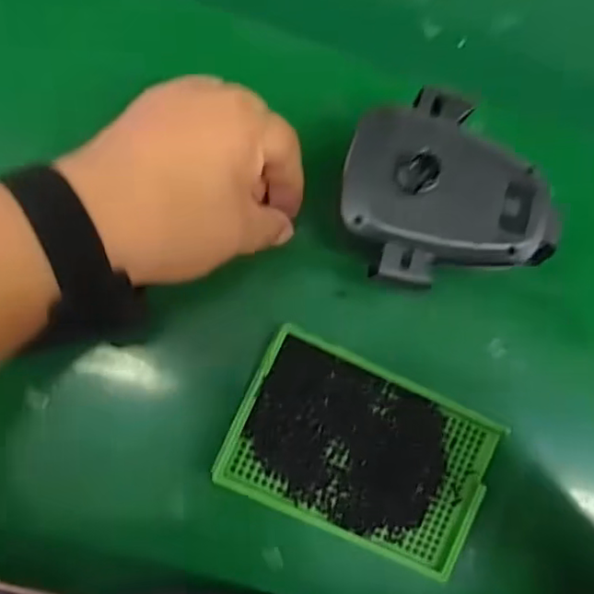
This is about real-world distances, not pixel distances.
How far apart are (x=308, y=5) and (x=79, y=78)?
0.224 meters

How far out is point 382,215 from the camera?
29.9 centimetres

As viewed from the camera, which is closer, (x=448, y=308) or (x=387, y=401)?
(x=387, y=401)

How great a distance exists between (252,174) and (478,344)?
18.4 cm

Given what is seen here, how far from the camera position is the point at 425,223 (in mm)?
298

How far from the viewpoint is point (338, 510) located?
323 mm

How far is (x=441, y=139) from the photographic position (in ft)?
0.988

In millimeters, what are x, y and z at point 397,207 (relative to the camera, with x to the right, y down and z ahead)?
(47, -40, 298)

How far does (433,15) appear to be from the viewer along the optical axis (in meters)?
0.585

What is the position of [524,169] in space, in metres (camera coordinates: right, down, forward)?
(0.110, -0.059, 0.310)

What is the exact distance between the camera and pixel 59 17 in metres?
0.561

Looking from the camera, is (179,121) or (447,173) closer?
(179,121)

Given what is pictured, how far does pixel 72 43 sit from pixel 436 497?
1.634ft

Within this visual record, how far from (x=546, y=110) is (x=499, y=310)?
249 millimetres

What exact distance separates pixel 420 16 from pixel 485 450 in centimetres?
41.8

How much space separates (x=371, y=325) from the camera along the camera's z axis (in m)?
0.397

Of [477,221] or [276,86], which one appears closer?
[477,221]

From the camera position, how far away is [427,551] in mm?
328

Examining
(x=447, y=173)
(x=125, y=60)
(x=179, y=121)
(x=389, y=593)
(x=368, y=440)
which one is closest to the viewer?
(x=179, y=121)

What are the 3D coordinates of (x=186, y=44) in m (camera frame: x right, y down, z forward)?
(-0.106, -0.236, 0.612)

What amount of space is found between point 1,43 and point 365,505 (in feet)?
1.584

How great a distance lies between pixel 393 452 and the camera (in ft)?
1.082

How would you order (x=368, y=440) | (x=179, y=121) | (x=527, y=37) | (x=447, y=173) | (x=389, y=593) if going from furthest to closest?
(x=527, y=37) > (x=389, y=593) > (x=368, y=440) > (x=447, y=173) > (x=179, y=121)
